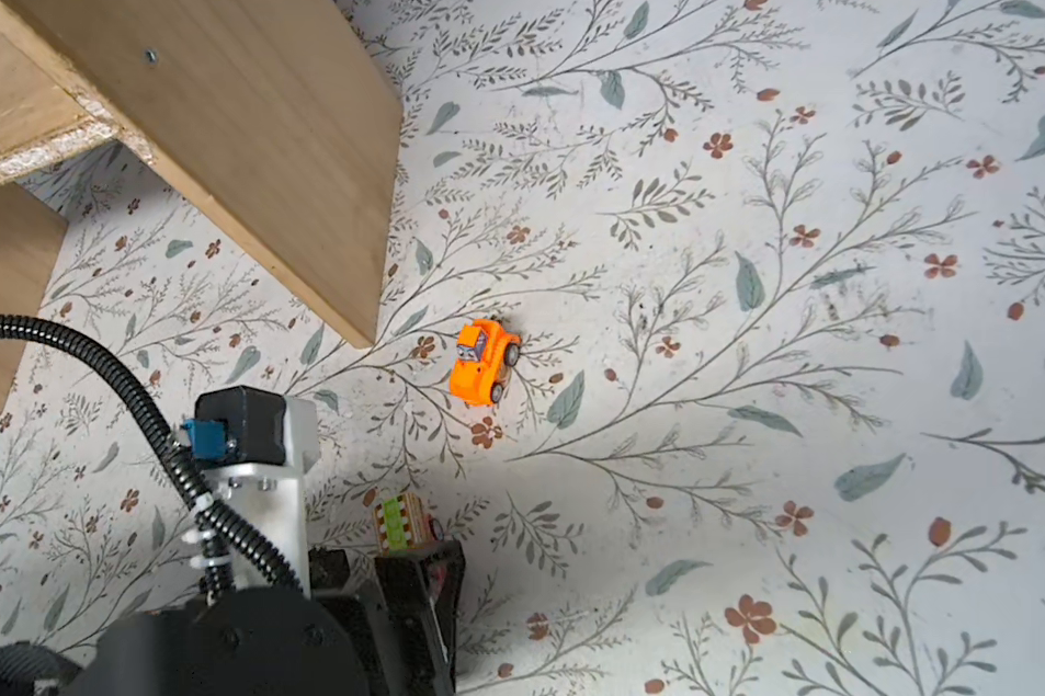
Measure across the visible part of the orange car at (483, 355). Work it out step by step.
Actual span ≈ 4.6 cm
Endpoints: (465, 402), (498, 322)
Span in the image = sqrt((498 - 465)^2 + (402 - 322)^2) = 87 px
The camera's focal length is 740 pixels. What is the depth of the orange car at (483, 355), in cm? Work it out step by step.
Depth = focal length * actual span / span in the image = 740 * 4.6 / 87 = 39.1 cm
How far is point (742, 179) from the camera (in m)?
0.415
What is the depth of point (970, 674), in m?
0.280
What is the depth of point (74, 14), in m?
0.305
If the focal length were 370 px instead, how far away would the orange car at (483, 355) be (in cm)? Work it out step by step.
Depth = focal length * actual span / span in the image = 370 * 4.6 / 87 = 19.6 cm
